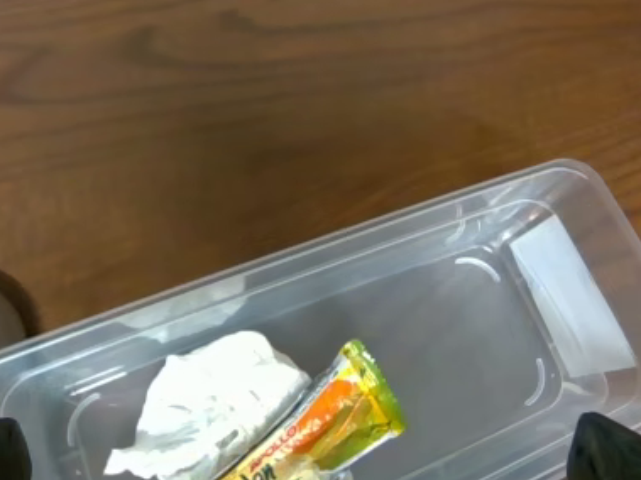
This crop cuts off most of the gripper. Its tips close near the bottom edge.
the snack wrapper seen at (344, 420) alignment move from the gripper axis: Right 1.1 in, down 4.6 in.
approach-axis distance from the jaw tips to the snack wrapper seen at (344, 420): 6.0 in.
